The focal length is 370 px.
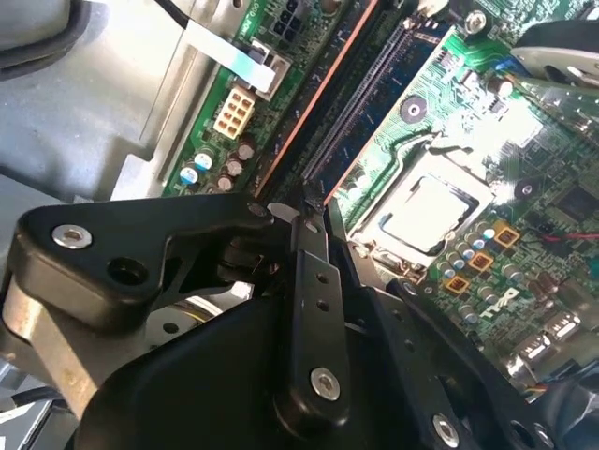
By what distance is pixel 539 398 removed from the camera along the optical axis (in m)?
0.191

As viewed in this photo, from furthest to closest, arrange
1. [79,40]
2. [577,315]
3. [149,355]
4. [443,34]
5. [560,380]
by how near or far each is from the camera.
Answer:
[577,315] → [560,380] → [79,40] → [443,34] → [149,355]

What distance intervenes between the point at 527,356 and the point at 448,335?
18.4 cm

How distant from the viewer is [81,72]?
0.167 metres

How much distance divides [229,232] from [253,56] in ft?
0.230

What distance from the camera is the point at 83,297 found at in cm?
6.4

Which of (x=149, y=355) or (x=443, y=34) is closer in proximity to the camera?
(x=149, y=355)

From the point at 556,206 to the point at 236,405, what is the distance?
199 mm

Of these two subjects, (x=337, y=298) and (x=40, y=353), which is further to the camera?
(x=337, y=298)

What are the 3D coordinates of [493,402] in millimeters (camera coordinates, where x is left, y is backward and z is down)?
(-43, -80, 39)

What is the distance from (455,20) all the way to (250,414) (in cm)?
14.3

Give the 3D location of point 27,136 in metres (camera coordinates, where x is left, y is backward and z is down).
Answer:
(0.134, -0.181, -0.043)

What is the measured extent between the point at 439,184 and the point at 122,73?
15.7 cm

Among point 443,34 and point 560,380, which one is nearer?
point 443,34

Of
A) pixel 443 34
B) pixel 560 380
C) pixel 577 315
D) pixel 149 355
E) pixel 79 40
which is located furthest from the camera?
pixel 577 315

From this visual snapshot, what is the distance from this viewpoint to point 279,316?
83mm

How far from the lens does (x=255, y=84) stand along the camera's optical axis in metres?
0.135

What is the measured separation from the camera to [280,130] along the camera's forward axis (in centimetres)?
15.5

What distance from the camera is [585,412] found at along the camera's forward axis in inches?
6.79

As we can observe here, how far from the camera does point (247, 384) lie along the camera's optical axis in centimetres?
6.4

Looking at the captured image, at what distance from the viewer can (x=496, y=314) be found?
229 mm

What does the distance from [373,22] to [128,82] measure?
0.112m

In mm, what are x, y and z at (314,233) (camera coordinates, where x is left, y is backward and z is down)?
(-5, -116, 3)
